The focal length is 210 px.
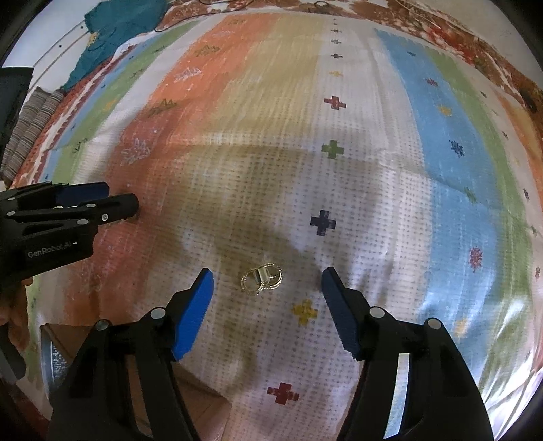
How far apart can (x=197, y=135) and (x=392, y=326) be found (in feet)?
0.644

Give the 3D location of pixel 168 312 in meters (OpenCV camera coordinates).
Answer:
(-0.043, 0.038, 0.074)

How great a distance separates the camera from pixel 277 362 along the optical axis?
10.7 cm

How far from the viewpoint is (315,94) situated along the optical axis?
0.170m

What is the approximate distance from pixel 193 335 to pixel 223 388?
7.0cm

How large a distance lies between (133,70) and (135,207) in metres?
0.347

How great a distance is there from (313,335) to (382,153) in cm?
14.1

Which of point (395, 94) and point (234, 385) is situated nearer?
point (234, 385)

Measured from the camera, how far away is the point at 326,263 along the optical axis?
12.4 centimetres

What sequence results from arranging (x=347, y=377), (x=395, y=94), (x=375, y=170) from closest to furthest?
(x=347, y=377) < (x=375, y=170) < (x=395, y=94)

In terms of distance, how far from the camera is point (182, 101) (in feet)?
0.627

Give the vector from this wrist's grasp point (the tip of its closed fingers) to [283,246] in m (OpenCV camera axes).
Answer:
(0.007, -0.021, 0.002)

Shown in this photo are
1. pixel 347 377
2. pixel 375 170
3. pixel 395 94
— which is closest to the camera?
pixel 347 377

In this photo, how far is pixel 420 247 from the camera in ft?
0.391

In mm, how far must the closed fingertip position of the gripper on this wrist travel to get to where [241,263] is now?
23

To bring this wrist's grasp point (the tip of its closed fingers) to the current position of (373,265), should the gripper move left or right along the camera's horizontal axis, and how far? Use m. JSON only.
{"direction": "right", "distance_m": 0.064}

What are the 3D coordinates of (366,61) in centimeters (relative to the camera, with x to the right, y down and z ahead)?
(12.3, -21.0, 19.1)

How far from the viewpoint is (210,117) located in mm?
175

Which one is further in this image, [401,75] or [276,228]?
[401,75]

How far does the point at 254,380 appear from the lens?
105 mm

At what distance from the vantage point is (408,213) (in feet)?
0.415

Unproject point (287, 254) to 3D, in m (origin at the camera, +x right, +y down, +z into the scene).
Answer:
(0.010, 0.020, 0.129)

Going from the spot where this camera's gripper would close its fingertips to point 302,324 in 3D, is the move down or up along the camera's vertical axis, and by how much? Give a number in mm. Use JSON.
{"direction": "down", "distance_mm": 25}

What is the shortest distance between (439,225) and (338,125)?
115mm

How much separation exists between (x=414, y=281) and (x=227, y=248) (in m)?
0.130

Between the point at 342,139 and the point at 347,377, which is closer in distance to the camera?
the point at 347,377

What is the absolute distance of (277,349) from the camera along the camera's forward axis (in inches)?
4.33
